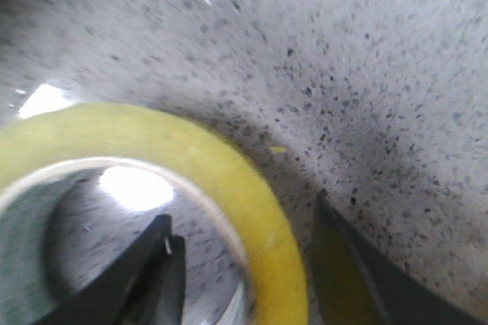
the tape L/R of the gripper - Left
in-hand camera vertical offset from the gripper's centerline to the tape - Up 1 inch
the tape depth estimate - 5 inches
